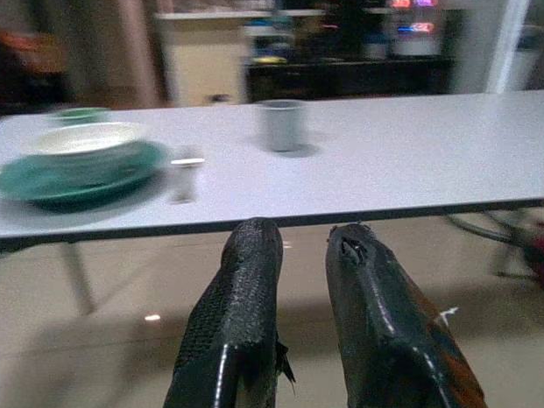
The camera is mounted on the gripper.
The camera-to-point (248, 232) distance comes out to 86 mm.
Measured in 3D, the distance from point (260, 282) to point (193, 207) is 395 mm.
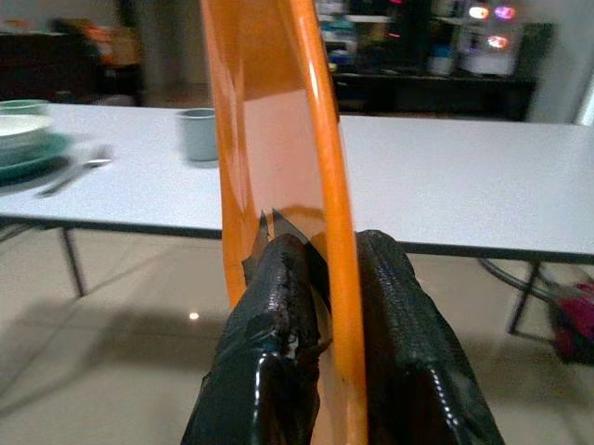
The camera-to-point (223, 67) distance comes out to 148 mm.
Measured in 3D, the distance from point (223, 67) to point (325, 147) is 103 mm.
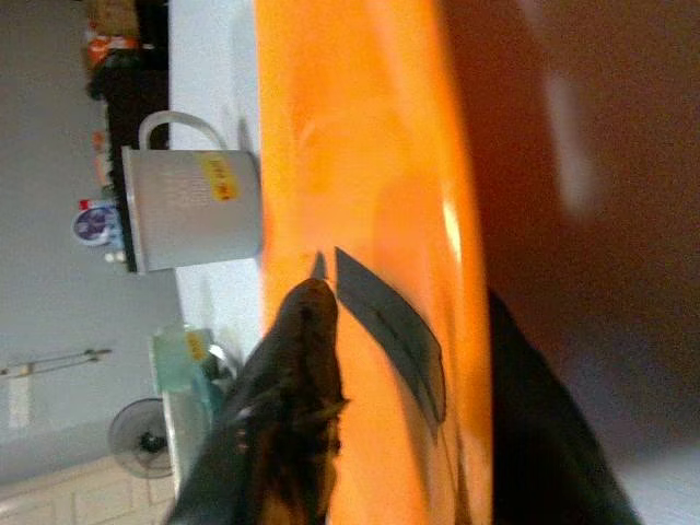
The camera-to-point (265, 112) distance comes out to 225 mm.
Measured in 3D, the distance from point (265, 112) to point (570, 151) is 171 mm.
